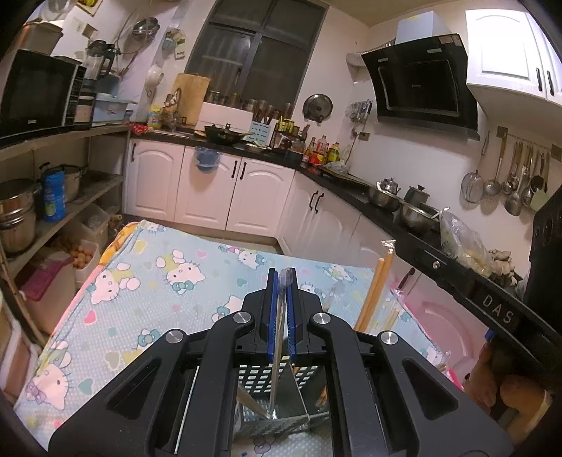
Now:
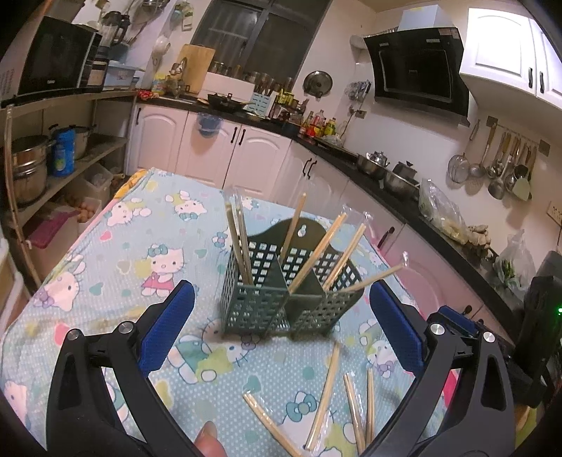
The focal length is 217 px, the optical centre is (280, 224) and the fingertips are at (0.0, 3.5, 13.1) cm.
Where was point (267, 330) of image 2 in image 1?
[283, 433]
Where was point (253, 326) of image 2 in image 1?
[266, 432]
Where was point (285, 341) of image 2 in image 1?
[303, 436]
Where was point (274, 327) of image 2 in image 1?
[291, 430]
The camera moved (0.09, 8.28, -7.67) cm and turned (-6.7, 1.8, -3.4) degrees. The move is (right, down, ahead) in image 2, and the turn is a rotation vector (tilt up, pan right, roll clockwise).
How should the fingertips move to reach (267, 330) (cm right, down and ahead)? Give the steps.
Match in image 1: (283, 433)
Lens distortion: too large to triangulate
Estimated depth ≈ 27.0 cm
Right of the camera ≈ -1.8 cm
Down from the camera ≈ 14.4 cm
Offset = (right, down, depth) - fingertips = (-1.8, 14.4, 27.0) - (0.0, 3.5, 13.1) = (-1.8, 10.9, 13.9) cm
Would the fingertips close on that exact spot? no
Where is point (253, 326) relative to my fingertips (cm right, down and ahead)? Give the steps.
Match in image 1: (266, 432)
Lens distortion: too large to triangulate
Estimated depth ≈ 26.4 cm
Right of the camera ≈ -3.6 cm
Down from the camera ≈ 13.5 cm
Offset = (right, down, depth) - fingertips = (-3.6, 13.5, 26.4) - (0.0, 3.5, 13.1) = (-3.6, 10.0, 13.3) cm
Would the fingertips close on that exact spot? no
